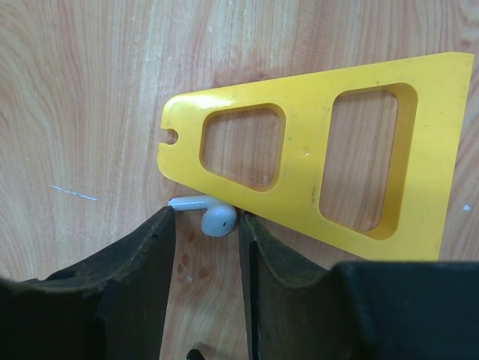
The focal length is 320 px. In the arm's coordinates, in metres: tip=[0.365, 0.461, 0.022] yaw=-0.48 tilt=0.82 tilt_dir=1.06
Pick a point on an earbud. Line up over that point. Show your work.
Earbud: at (221, 215)
Spot straight below the gripper: (206, 217)
Error right in the image ≈ 0.007 m
Error up in the image ≈ 0.001 m
Image right, in the arm's axes = (cos(yaw), sin(yaw)) = (cos(-0.48), sin(-0.48)) = (0.887, -0.462)
Image up, in the arm's axes = (-sin(yaw), cos(yaw)) = (0.462, 0.887)
Move = error right * image right + error up * image up = 0.007 * (0.887, -0.462) + 0.001 * (0.462, 0.887) = (0.007, -0.002) m
Target = tip + move = (0.365, 0.461) + (0.007, -0.002) = (0.372, 0.459) m
Distance to move = sqrt(0.007^2 + (-0.002)^2) = 0.007 m
Already lined up (within 0.02 m)? 0.007 < 0.02, so yes
